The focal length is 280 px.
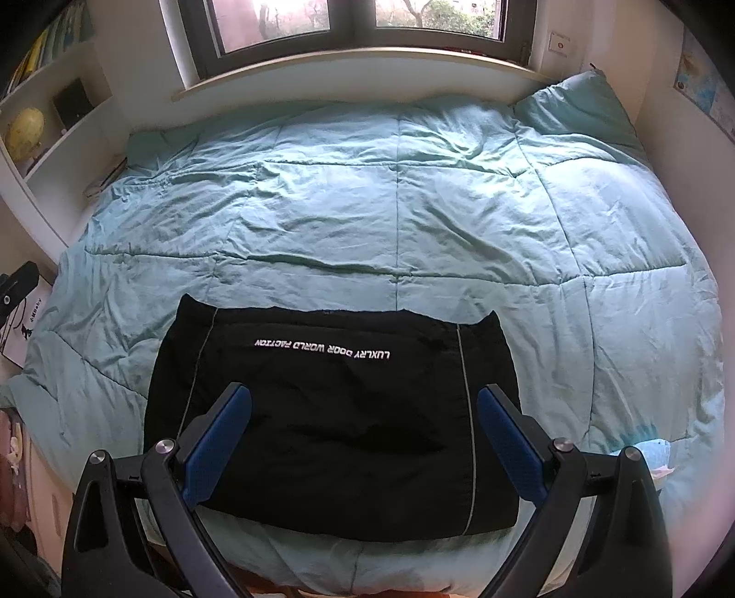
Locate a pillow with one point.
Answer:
[578,109]

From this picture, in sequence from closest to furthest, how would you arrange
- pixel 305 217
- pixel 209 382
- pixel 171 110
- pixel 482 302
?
pixel 209 382 < pixel 482 302 < pixel 305 217 < pixel 171 110

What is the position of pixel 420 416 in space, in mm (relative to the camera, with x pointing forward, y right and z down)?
(319, 67, 137)

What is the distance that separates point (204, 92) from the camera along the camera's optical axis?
2.192ft

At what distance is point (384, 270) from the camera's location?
0.501 meters

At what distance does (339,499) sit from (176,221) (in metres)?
0.720

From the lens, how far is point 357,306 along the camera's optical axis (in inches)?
18.55

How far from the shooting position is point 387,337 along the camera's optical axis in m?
0.360

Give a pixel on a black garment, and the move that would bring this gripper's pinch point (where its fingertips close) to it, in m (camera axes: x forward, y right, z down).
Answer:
[330, 414], offset (0.192, -0.042, 0.096)

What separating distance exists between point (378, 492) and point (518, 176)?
0.717m

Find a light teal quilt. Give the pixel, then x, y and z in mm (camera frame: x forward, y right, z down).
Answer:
[414,221], at (550, 99, -169)

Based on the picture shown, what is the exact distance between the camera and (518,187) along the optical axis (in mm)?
559

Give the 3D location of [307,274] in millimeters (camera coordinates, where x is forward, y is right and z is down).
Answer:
(506, -105, -54)

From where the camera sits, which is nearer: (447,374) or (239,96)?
(447,374)

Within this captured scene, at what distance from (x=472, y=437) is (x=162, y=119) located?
1384mm

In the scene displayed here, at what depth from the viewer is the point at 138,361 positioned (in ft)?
1.361

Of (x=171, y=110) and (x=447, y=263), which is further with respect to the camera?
(x=171, y=110)

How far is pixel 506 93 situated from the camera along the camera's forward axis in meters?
0.641

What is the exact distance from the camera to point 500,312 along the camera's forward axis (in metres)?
0.436

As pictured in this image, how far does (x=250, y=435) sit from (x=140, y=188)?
94.4cm
